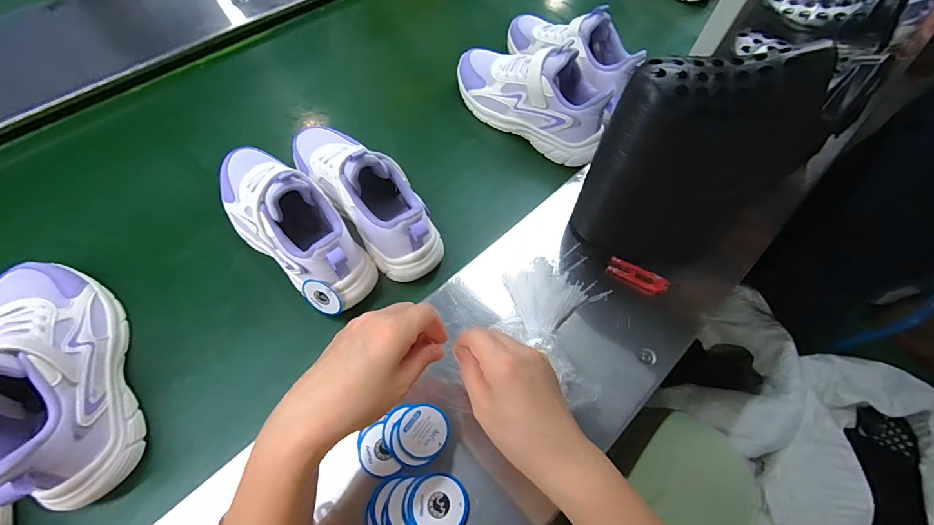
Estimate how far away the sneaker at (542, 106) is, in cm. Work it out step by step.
Opposite edges: (463, 53), (603, 132)
Real size parallel to the image plane ≈ 22.6 cm
Size in the image = √((603 − 463)² + (132 − 53)²) = 161 px
Focal length ≈ 400 px
Distance from the camera = focal length × real size ÷ size in the image = 400 × 22.6 ÷ 161 = 56.1 cm
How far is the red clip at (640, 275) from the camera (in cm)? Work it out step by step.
Opposite edges: (607, 264), (666, 291)
Real size parallel to the image plane ≈ 7.6 cm
Size in the image = √((666 − 607)² + (291 − 264)²) = 65 px
Distance from the camera = focal length × real size ÷ size in the image = 400 × 7.6 ÷ 65 = 46.8 cm
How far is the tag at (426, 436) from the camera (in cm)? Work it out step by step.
Opposite edges: (421, 404), (421, 460)
Real size parallel to the image plane ≈ 5.4 cm
Size in the image = 460 − 404 = 56 px
Distance from the camera = focal length × real size ÷ size in the image = 400 × 5.4 ÷ 56 = 38.6 cm
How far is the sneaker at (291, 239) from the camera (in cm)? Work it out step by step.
Opposite edges: (225, 157), (365, 297)
Real size parallel to the image plane ≈ 22.3 cm
Size in the image = √((365 − 225)² + (297 − 157)²) = 198 px
Distance from the camera = focal length × real size ÷ size in the image = 400 × 22.3 ÷ 198 = 45.1 cm
